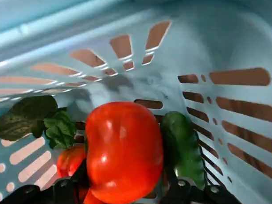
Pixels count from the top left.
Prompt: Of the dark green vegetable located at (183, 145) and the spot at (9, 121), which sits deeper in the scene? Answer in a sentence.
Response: That's the dark green vegetable located at (183, 145).

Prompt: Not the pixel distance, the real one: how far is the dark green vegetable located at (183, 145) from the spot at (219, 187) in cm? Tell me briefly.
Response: Roughly 6.9 cm in a straight line.

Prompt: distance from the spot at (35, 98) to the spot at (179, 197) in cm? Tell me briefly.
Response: roughly 13.0 cm

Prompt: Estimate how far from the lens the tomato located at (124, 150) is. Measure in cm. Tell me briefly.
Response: Somewhere near 12.6 cm.

